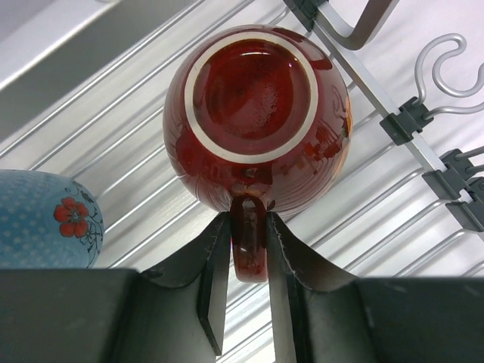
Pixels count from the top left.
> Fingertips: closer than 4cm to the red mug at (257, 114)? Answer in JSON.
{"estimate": false}
